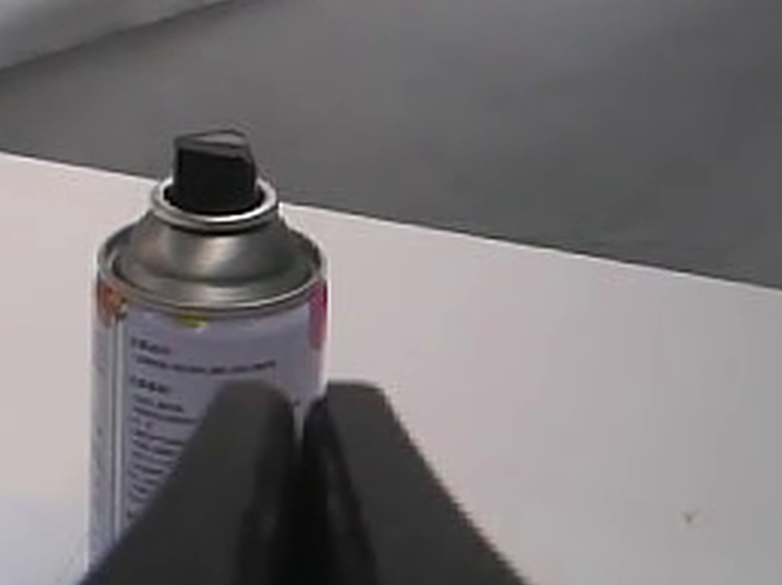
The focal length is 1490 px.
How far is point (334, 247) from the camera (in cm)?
70.8
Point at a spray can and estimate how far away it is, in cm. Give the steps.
Position in the image: (195, 365)
Edge pixels: (91, 345), (322, 350)
Span in the image = √((322 - 91)² + (350 - 345)²) = 231 px
Physical span ≈ 5.6 cm
Depth = focal length · physical span / span in the image = 1490 · 5.6 / 231 = 36.1 cm
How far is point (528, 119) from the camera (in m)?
1.011
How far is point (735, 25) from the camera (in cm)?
96.5
